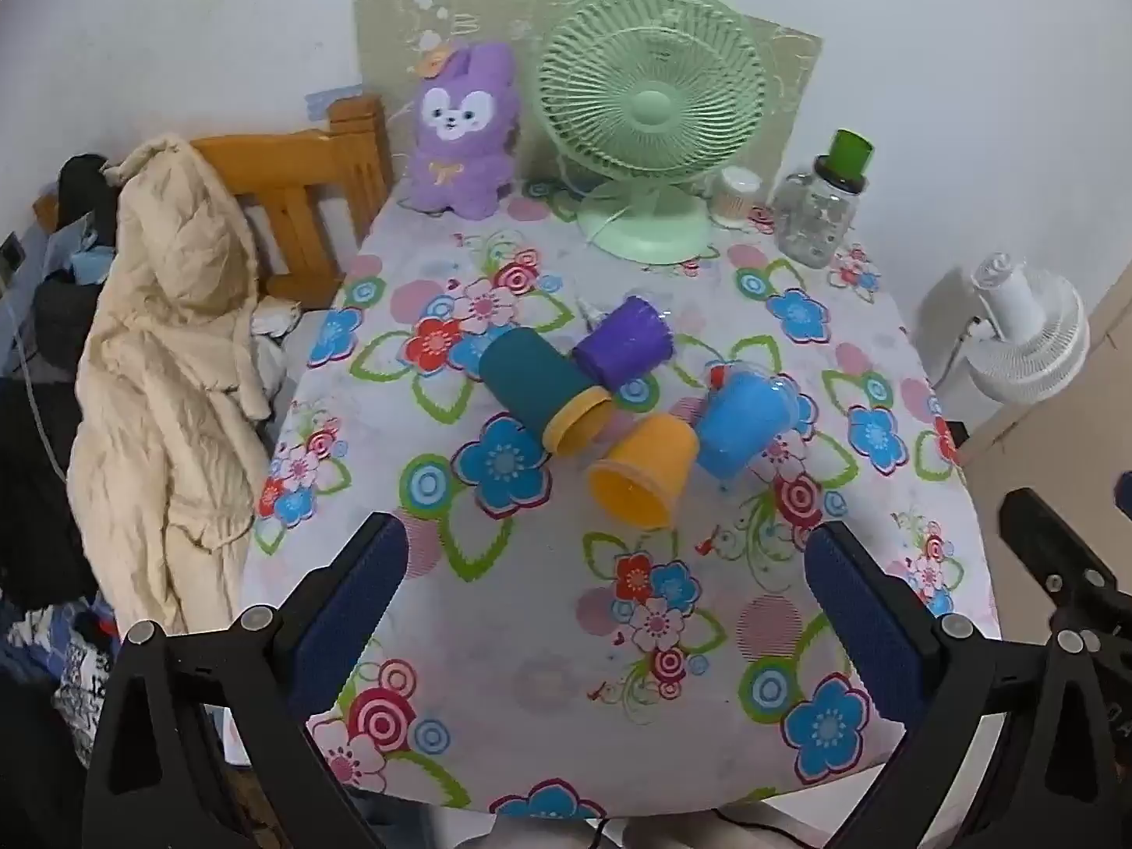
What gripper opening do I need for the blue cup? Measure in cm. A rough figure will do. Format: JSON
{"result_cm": 6}
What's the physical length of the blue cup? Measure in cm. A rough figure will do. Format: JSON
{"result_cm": 10}
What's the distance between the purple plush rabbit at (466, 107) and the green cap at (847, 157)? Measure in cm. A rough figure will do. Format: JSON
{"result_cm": 46}
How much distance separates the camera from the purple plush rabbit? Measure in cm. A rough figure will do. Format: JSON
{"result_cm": 48}
